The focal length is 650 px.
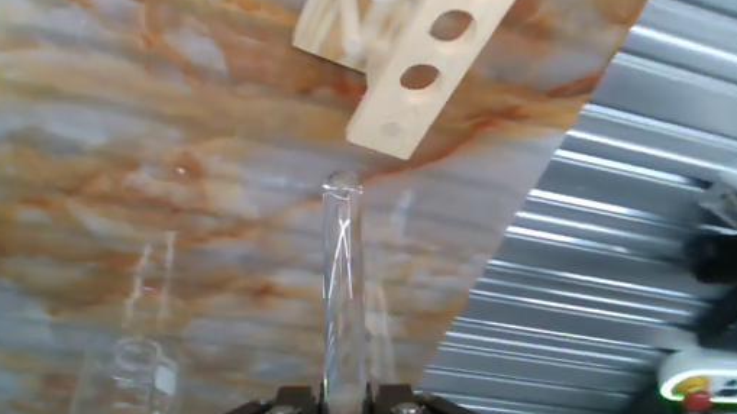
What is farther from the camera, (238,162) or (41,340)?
(41,340)

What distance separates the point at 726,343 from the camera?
0.613 m

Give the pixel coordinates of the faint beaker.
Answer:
(128, 361)

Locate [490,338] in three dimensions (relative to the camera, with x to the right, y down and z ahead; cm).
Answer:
(11.4, 12.3, 61.3)

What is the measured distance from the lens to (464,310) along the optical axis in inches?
22.88

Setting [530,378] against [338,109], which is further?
[530,378]

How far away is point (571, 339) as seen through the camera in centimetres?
62.5

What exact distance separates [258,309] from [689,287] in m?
0.377

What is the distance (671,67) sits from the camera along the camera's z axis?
415mm

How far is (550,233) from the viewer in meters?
0.518

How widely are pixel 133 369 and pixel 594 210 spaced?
38.9 cm

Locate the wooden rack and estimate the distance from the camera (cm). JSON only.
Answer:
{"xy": [414, 35], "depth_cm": 29.3}

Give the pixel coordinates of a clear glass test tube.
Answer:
[342, 288]

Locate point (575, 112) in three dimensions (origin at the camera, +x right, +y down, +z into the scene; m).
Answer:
(0.136, -0.062, 0.434)

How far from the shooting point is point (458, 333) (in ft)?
1.988

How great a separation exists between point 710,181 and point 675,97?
0.310 feet

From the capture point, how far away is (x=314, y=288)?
1.782 ft

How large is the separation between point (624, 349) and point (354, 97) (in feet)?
1.332

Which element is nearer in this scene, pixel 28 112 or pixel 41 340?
pixel 28 112

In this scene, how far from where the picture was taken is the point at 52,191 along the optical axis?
1.470 ft
